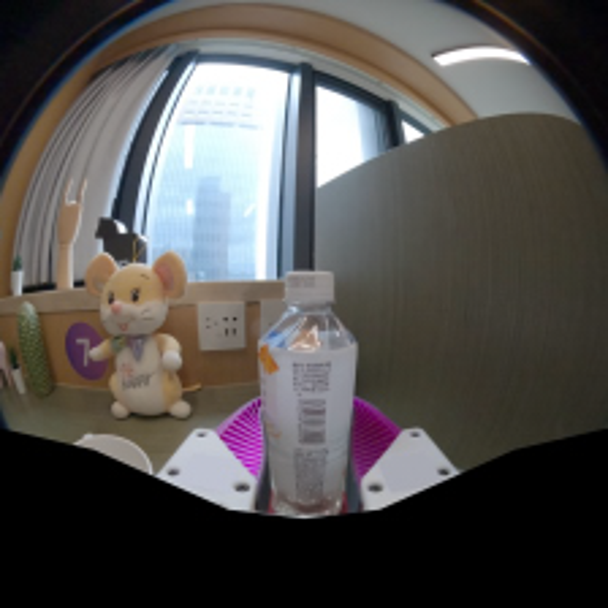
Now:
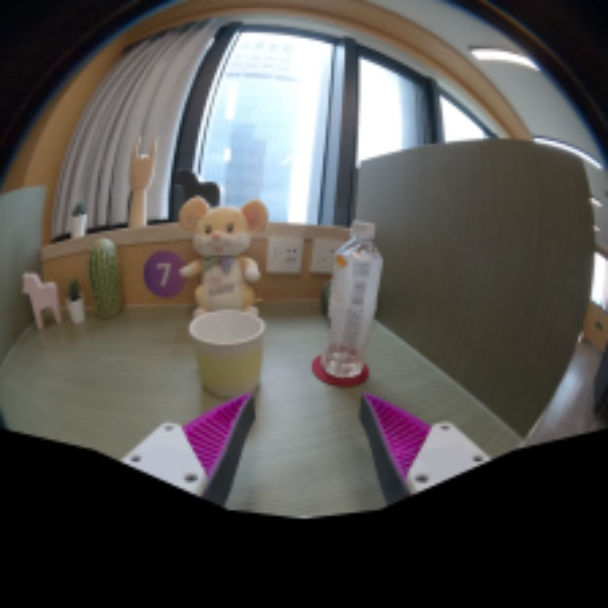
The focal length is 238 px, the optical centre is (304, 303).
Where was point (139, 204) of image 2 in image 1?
[65, 261]
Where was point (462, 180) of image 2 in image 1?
[474, 183]
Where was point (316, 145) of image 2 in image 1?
[270, 186]
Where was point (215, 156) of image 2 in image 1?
[161, 204]
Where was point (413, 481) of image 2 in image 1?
on the gripper
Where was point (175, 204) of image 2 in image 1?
hidden
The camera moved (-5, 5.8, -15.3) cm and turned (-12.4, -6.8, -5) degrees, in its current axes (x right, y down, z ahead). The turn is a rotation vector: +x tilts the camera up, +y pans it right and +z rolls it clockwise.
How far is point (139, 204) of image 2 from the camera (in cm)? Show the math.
Same point in image 1: (65, 261)
Lens distortion: too large to triangulate
Estimated depth ≈ 49.2 cm
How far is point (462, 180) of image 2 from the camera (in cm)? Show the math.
Same point in image 1: (474, 183)
Lens distortion: too large to triangulate
Estimated depth ≈ 26.9 cm
